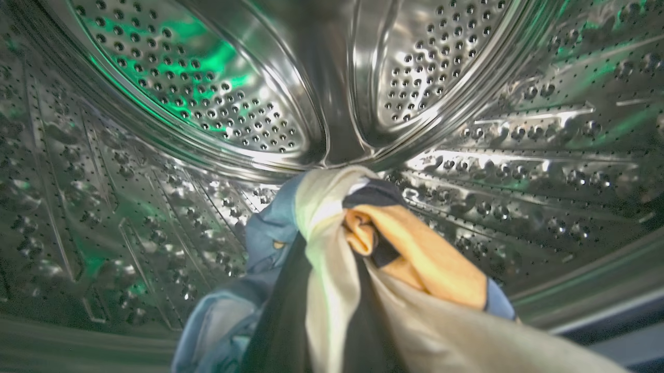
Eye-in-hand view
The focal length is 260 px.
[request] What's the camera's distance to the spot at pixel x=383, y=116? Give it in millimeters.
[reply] Roughly 314 millimeters
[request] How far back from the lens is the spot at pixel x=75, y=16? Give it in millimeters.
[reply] Roughly 195 millimeters
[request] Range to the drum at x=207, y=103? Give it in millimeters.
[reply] Roughly 281 millimeters
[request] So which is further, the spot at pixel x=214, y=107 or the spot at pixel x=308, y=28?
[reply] The spot at pixel x=214, y=107
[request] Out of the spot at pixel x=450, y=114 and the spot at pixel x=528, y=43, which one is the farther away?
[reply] The spot at pixel x=450, y=114
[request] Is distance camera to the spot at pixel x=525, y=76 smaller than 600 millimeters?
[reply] Yes
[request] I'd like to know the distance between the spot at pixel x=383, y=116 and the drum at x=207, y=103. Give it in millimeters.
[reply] Roughly 203 millimeters
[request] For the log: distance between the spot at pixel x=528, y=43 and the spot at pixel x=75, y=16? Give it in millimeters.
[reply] Roughly 407 millimeters
